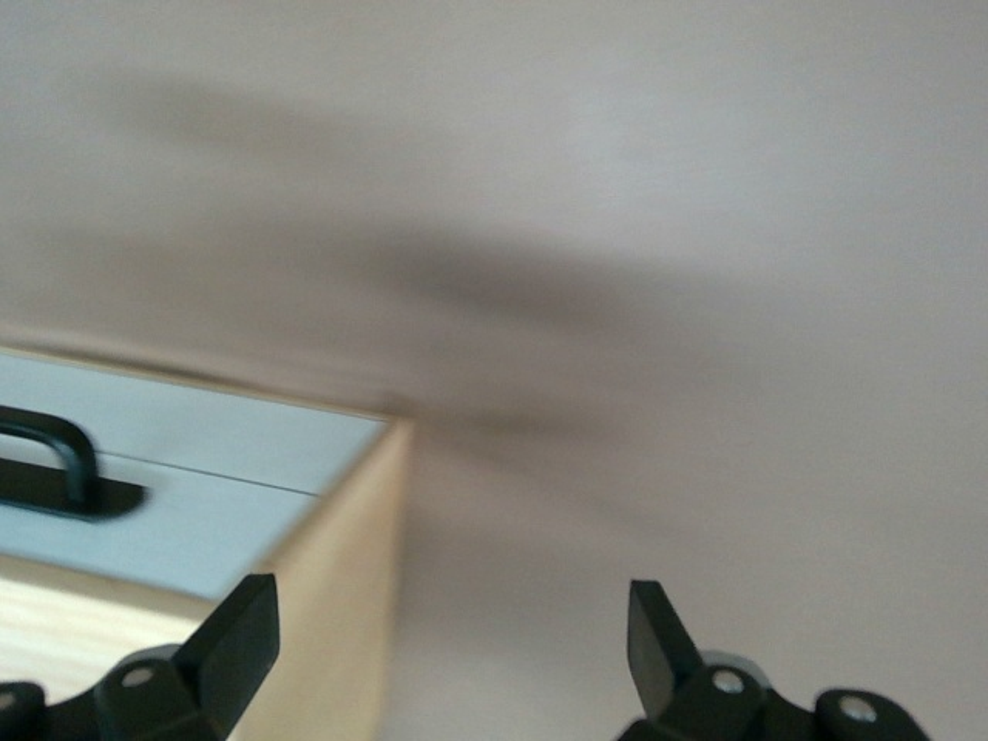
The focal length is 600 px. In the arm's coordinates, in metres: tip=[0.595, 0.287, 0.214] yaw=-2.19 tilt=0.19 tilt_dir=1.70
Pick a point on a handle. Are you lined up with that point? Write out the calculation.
Handle: at (50, 431)
Going straight down, the gripper lands at: (526, 385)
Gap right in the picture ≈ -0.176 m
Gap up in the picture ≈ 0.019 m, ignoring height (the point only appears below the landing spot because of the viewpoint)
Picture right, in the arm's axes = (cos(yaw), sin(yaw)) = (cos(-2.19), sin(-2.19)) = (-0.580, -0.814)
Picture up, in the arm's axes = (-sin(yaw), cos(yaw)) = (0.814, -0.580)
Move = gap right * picture right + gap up * picture up = -0.176 * (-0.580, -0.814) + 0.019 * (0.814, -0.580) = (0.118, 0.132) m
Goal = tip + move = (0.595, 0.287) + (0.118, 0.132) = (0.713, 0.419) m
Length of the move = sqrt(0.118^2 + 0.132^2) = 0.177 m
Lined up (within 0.02 m)? 0.177 >= 0.02, so no
